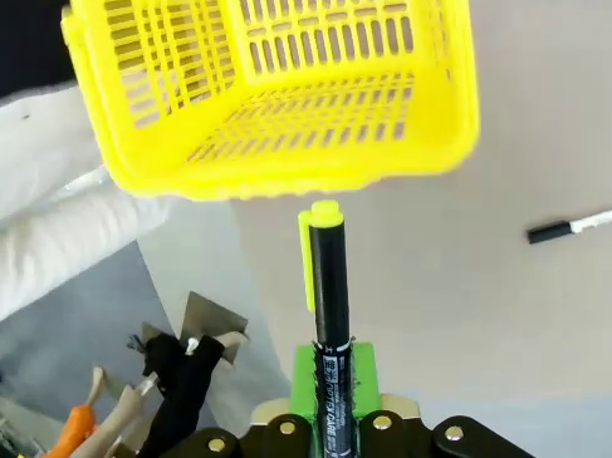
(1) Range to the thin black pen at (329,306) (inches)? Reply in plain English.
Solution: The depth at the thin black pen at (329,306) is 4.9 in.
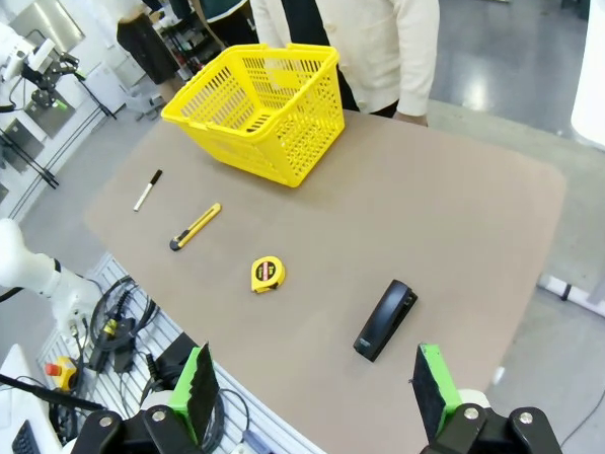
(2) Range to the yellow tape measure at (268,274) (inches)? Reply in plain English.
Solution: The depth at the yellow tape measure at (268,274) is 24.7 in.
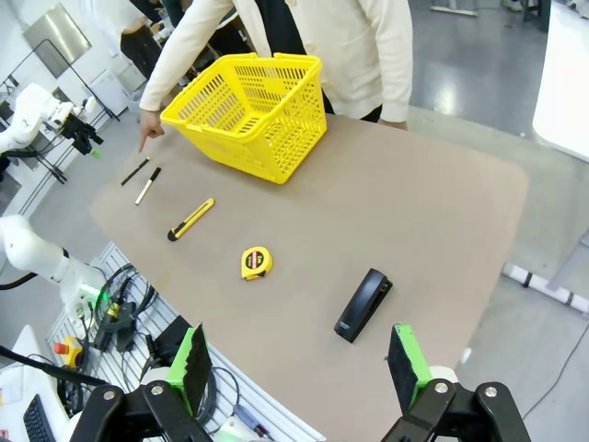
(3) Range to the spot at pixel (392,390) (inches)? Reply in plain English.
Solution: The depth at the spot at pixel (392,390) is 17.4 in.
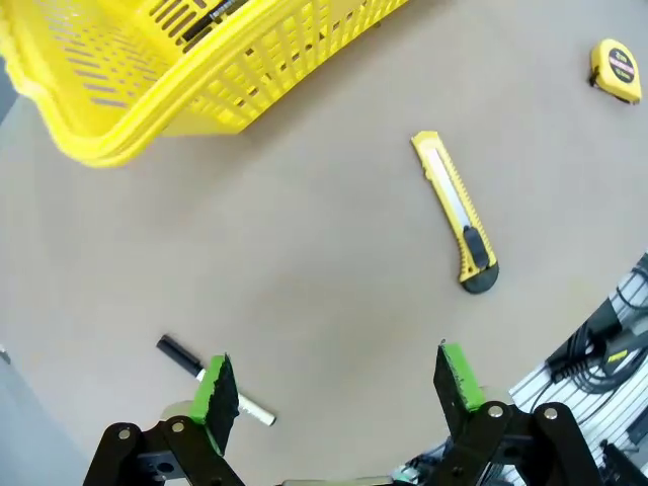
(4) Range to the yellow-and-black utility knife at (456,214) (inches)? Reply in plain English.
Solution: The depth at the yellow-and-black utility knife at (456,214) is 11.5 in.
